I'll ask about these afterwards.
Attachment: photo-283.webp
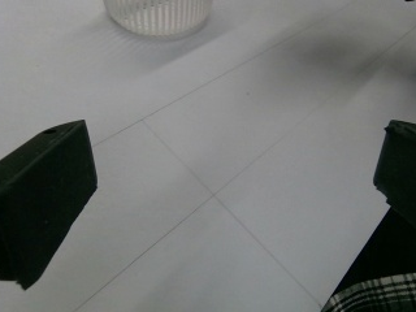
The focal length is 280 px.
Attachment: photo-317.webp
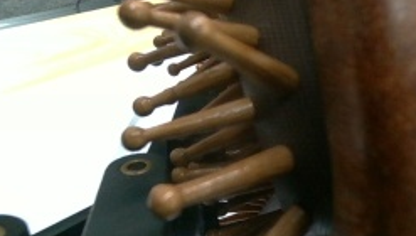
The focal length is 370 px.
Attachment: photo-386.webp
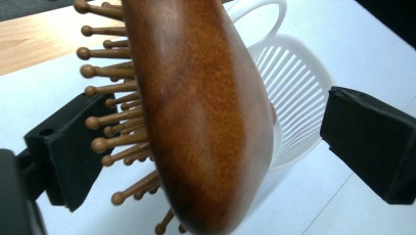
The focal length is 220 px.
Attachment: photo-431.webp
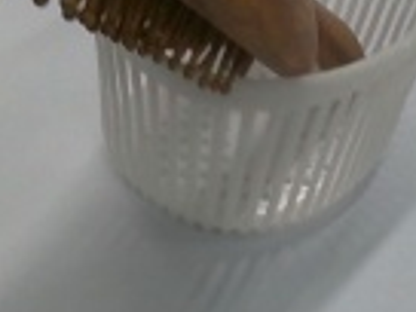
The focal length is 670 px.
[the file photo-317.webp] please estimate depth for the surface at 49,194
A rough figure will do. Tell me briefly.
The surface at 49,194 sits 13 inches from the camera.

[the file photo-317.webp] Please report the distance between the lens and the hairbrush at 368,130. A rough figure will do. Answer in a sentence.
Along the camera's viewing axis, the hairbrush at 368,130 is 2 inches out.

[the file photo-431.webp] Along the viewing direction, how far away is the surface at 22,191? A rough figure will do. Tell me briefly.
The scene depth at the surface at 22,191 is 10 inches.

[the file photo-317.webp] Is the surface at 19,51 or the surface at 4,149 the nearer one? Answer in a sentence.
Weighing the surface at 19,51 against the surface at 4,149 for camera distance, the nearer is the surface at 4,149.

